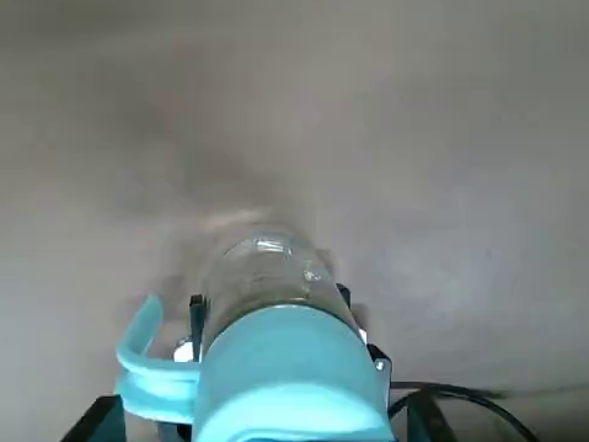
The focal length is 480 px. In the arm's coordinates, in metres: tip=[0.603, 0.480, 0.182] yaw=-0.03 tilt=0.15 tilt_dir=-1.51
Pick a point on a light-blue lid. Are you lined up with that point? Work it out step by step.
Light-blue lid: at (287, 415)
Spot straight below the gripper: (268, 397)
Offset right in the picture ≈ 0.007 m
Offset up in the picture ≈ 0.011 m (measured in the arm's xy plane; from this camera angle, the point appears below the landing spot)
Picture right, in the arm's axes = (cos(yaw), sin(yaw)) = (cos(-0.03), sin(-0.03)) = (1.000, -0.030)
Picture up, in the arm's axes = (-sin(yaw), cos(yaw)) = (0.030, 1.000)
Move = offset right × picture right + offset up × picture up = 0.007 × (1.000, -0.030) + 0.011 × (0.030, 1.000) = (0.007, 0.011) m
Goal = tip + move = (0.603, 0.480) + (0.007, 0.011) = (0.610, 0.491) m
Length of the move = √(0.007² + 0.011²) = 0.013 m
Lined up (within 0.02 m)? 0.013 < 0.02, so yes
